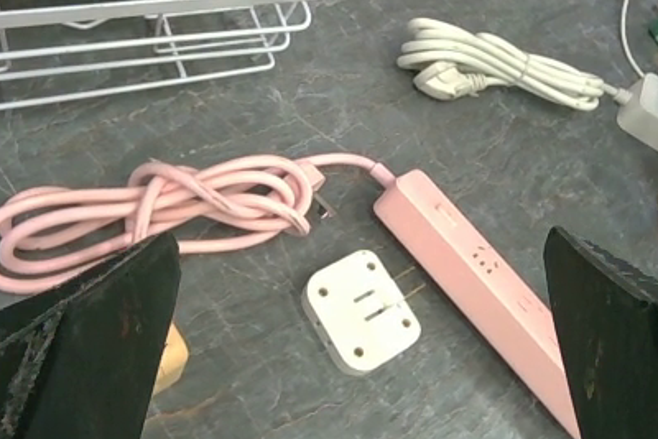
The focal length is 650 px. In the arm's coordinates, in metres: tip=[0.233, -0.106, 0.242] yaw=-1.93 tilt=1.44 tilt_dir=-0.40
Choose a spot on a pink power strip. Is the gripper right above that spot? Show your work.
Pink power strip: at (468, 270)
Spot straight below the gripper: (221, 422)
Gap right in the image ~ 0.132 m
Gap up in the image ~ 0.088 m
Image right, in the arm's axes = (cos(yaw), sin(yaw)) = (cos(-1.93), sin(-1.93)) = (-0.352, -0.936)
Image up, in the arm's axes = (-sin(yaw), cos(yaw)) = (0.936, -0.352)
Move = gap right * image right + gap up * image up = 0.132 * (-0.352, -0.936) + 0.088 * (0.936, -0.352) = (0.036, -0.155) m
New position = tip + move = (0.233, -0.106) + (0.036, -0.155) = (0.269, -0.261) m
Distance to move = sqrt(0.036**2 + (-0.155)**2) = 0.159 m
Lined up (within 0.02 m)? 0.159 >= 0.02, so no
